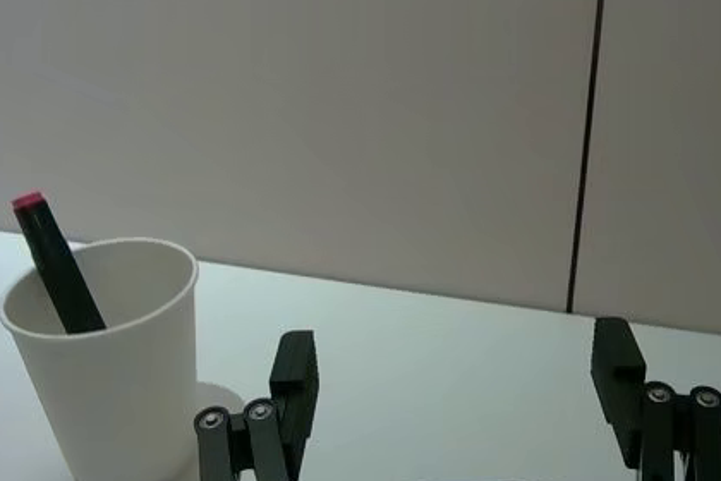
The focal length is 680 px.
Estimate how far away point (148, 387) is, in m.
0.320
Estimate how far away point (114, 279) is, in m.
0.367
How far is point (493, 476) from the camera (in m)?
0.368
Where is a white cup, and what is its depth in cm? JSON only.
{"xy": [117, 385], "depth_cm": 30.9}
